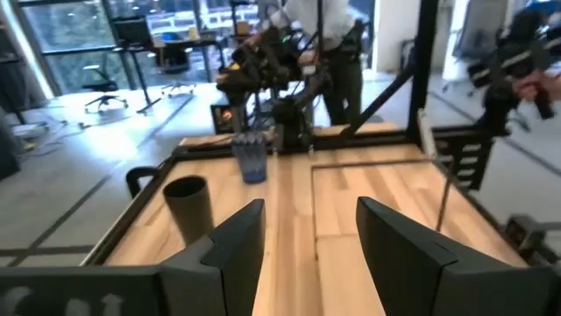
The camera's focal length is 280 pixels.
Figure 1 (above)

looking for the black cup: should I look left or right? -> left
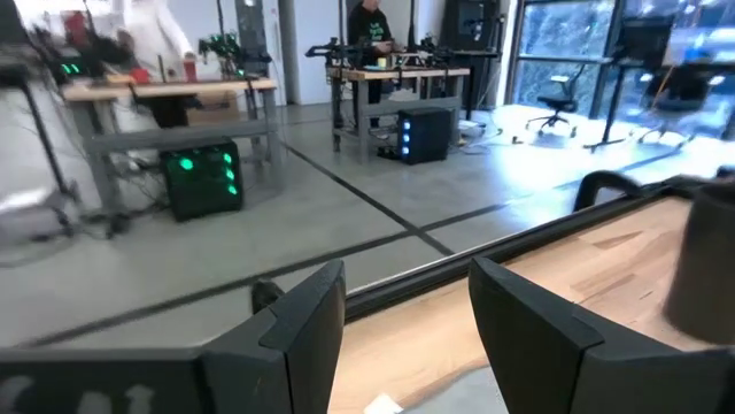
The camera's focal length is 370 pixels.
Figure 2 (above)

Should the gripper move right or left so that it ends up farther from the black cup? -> left
